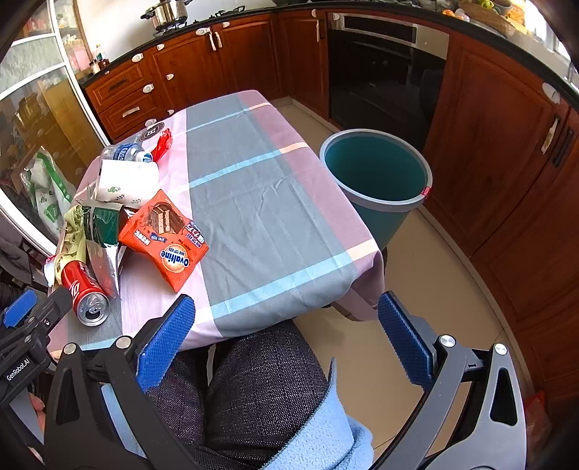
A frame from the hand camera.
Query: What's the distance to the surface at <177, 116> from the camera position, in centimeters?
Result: That's 50.6cm.
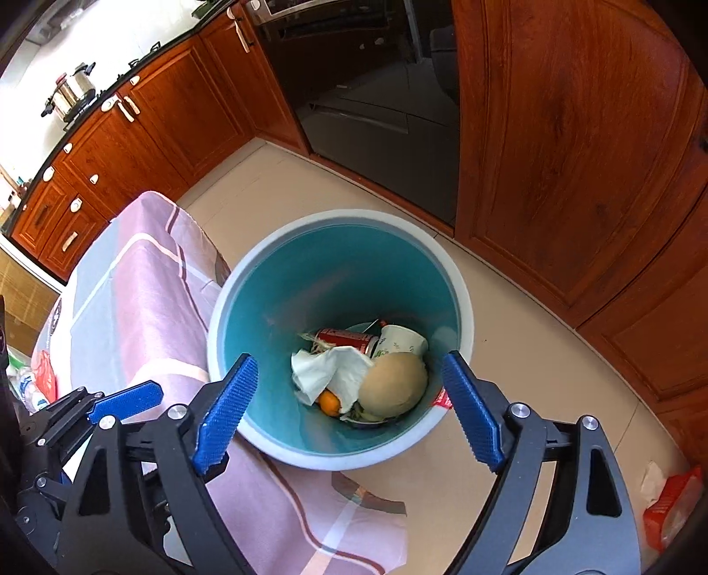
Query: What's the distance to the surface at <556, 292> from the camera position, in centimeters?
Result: That's 41.4cm.
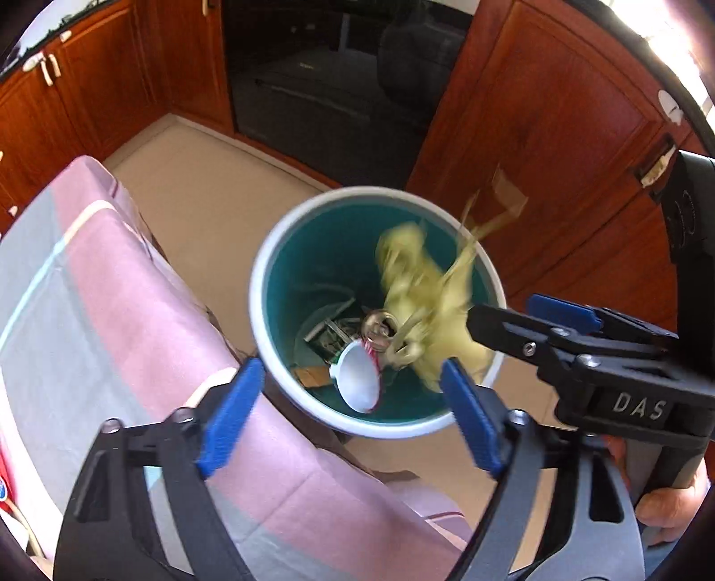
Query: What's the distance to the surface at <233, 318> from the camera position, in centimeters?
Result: That's 60.9cm.
